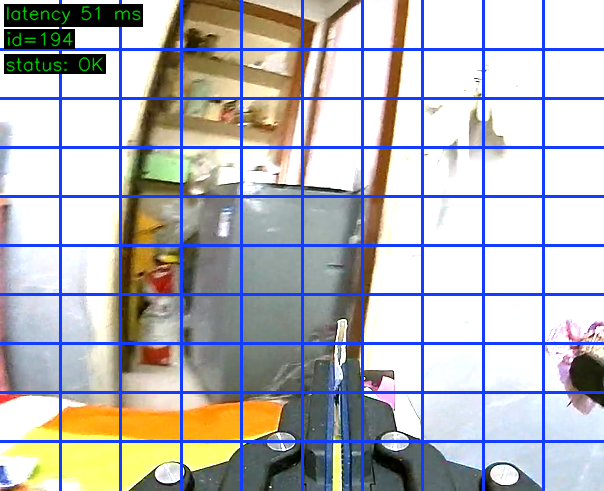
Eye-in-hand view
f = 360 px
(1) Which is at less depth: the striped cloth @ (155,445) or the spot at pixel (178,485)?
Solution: the spot at pixel (178,485)
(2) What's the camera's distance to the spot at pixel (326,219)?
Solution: 49.4 in
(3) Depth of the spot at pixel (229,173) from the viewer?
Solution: 76.1 in
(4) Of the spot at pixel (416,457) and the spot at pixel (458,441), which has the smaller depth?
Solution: the spot at pixel (416,457)
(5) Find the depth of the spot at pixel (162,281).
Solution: 60.5 in
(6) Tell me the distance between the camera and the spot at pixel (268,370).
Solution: 47.2 in
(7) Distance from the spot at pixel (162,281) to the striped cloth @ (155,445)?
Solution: 52.7 in
